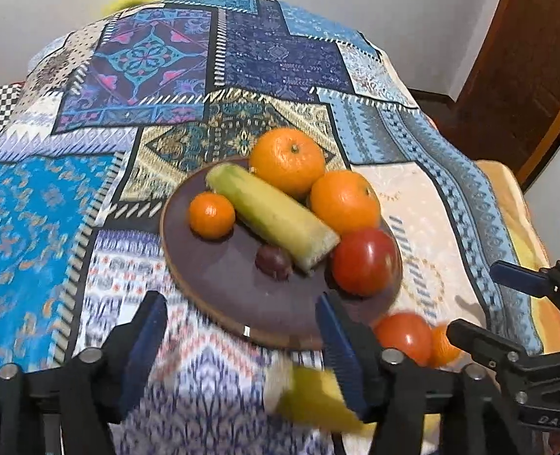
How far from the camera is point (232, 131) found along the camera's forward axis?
317 millimetres

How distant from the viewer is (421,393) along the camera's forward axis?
0.063 m

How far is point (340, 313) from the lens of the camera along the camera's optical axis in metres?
0.102

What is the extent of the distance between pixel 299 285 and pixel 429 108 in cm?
212.4

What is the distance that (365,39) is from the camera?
562 millimetres

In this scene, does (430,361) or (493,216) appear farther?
(493,216)

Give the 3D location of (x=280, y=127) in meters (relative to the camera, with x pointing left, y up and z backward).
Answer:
(-0.002, 0.117, -0.339)

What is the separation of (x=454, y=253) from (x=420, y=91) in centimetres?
201.3

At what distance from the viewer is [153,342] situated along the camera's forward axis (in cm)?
8.9

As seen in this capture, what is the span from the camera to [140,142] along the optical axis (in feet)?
0.959

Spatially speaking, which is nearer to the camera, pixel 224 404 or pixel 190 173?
pixel 224 404

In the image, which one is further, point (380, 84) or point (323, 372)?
point (380, 84)

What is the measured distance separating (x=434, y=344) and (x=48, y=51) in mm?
739

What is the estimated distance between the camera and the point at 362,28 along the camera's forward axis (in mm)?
1315

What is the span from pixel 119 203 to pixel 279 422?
210mm

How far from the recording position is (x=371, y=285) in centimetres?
19.7

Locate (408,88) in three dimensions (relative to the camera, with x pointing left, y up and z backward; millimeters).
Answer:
(-900, 919, -1764)
